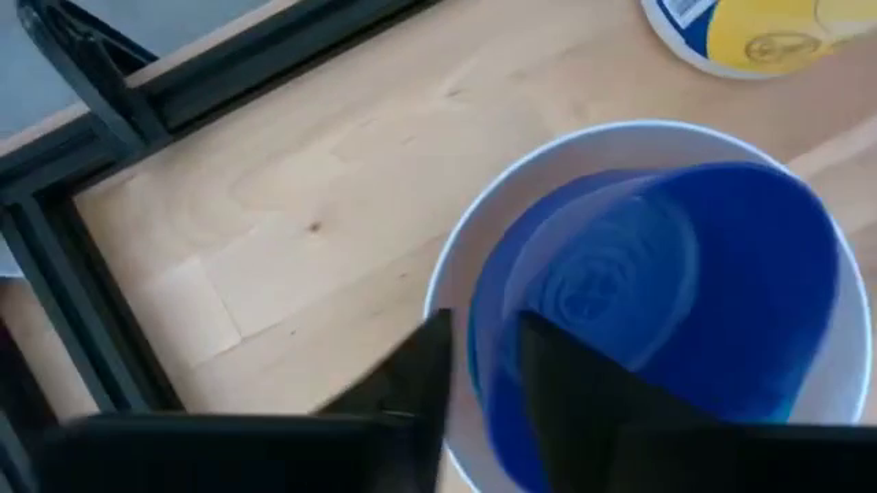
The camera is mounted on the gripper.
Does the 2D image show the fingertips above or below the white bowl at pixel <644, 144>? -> Below.
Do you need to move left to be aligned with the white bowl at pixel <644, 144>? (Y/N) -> N.
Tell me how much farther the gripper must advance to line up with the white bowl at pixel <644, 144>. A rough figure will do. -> 6 centimetres.
